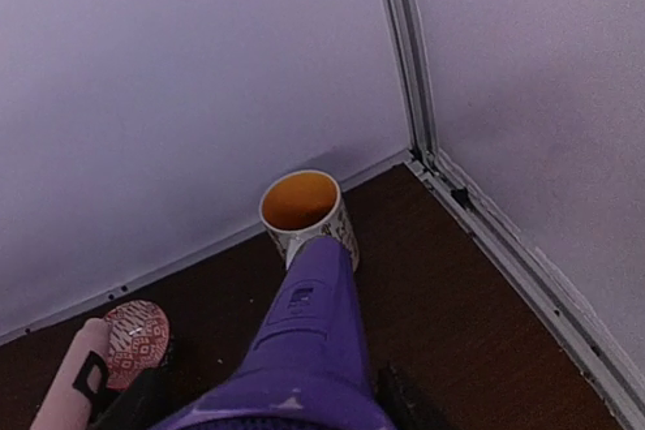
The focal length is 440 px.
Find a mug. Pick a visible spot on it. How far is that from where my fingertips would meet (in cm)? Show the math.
Where the fingertips would meet: at (272, 388), depth ≈ 9.2 cm
Mug: at (301, 207), depth ≈ 49.5 cm
Forward = object depth − fingertip depth = 49.5 − 9.2 = 40.3 cm
Right of the fingertips ≈ 3.9 cm
Down from the fingertips ≈ 0.8 cm
Straight-line distance = √(forward² + right² + down²) = √(40.3² + 3.9² + 0.8²) = 40.5 cm
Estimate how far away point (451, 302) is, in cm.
42.8
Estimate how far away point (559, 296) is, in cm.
39.8
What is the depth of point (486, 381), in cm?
34.9
